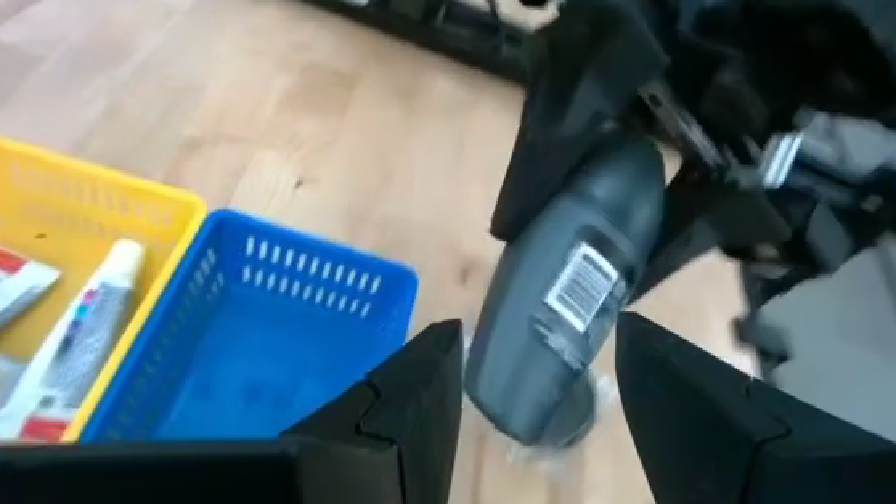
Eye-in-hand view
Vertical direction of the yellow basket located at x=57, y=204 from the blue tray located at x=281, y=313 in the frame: up
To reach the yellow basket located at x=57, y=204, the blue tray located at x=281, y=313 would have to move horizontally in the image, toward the left.
